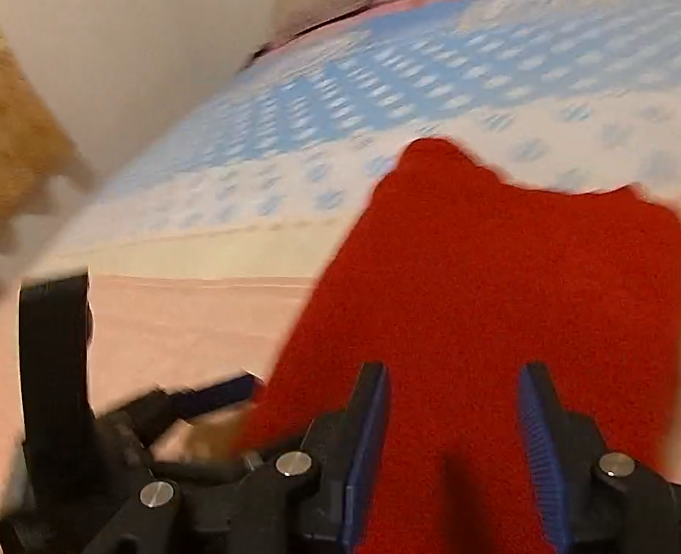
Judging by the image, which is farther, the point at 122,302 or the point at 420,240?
the point at 122,302

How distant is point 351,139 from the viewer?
0.52 meters

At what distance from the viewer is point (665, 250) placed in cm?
19.8

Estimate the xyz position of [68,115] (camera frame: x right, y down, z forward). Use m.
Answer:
(-1.202, -0.642, 1.665)

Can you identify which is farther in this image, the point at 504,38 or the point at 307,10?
the point at 307,10

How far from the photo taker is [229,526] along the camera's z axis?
0.225ft

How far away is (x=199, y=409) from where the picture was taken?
255mm

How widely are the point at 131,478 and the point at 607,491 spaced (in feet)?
0.54

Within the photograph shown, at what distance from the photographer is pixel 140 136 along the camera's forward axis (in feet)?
6.44

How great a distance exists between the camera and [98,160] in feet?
5.93

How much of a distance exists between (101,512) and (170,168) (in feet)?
2.60

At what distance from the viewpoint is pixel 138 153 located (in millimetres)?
1957

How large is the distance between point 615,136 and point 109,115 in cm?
206.6

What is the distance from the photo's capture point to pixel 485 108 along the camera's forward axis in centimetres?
44.0

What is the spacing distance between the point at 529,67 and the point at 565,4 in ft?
1.05

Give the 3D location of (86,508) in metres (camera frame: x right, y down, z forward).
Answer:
(-0.099, 0.084, 0.140)

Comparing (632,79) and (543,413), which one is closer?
(543,413)

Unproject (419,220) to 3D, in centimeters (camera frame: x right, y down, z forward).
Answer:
(4.3, -3.1, 25.4)

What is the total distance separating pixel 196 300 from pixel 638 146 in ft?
1.29

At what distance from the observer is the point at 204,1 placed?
6.531 feet

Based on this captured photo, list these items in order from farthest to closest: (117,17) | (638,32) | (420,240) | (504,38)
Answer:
(117,17) → (504,38) → (638,32) → (420,240)

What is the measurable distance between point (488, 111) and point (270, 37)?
1888mm

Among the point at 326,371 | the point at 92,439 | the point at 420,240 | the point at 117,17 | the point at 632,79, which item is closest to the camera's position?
the point at 92,439
